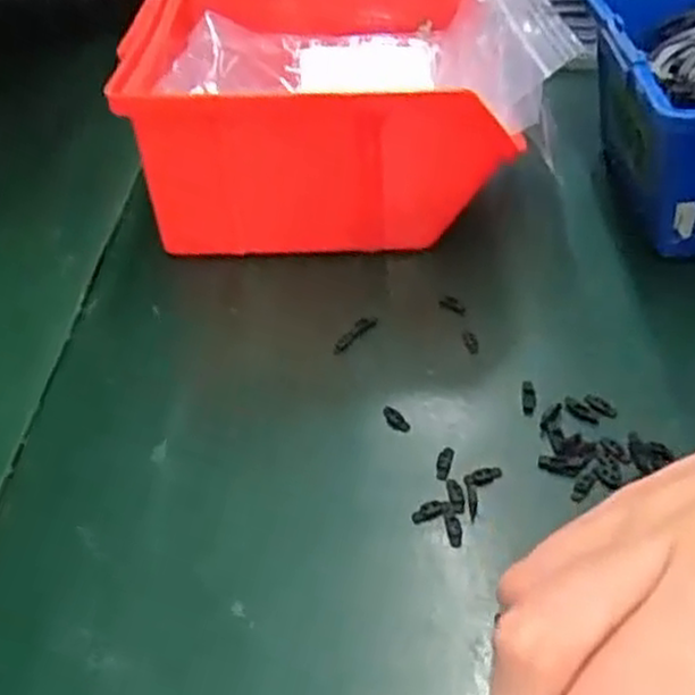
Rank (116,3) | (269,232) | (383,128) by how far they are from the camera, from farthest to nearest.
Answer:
(116,3) → (269,232) → (383,128)

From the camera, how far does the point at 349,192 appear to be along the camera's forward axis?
288 millimetres

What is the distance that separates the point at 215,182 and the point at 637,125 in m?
0.146

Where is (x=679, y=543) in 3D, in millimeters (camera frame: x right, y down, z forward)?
(60, 35, 154)

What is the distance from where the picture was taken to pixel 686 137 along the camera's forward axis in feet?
0.820

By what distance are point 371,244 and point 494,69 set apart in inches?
3.10

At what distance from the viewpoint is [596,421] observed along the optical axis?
0.243 m

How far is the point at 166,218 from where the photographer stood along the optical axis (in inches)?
11.72

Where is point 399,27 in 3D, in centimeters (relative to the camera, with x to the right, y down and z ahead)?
(2.2, -13.8, 36.3)

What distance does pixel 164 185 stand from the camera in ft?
0.945

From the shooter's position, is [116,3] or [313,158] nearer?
[313,158]

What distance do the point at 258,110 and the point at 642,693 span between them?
19.8cm

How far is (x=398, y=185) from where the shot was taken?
28.5cm

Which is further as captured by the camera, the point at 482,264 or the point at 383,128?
the point at 482,264

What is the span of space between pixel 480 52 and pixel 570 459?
0.164 meters

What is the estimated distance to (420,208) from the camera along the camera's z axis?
0.959 ft

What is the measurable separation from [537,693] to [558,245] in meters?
0.199

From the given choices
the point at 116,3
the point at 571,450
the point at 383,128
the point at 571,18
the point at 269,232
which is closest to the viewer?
the point at 571,450

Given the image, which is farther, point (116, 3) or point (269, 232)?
point (116, 3)

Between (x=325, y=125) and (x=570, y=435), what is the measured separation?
122 millimetres

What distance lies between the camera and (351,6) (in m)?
0.357

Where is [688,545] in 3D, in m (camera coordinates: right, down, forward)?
(0.061, 0.035, 0.152)

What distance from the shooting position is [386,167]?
280 millimetres
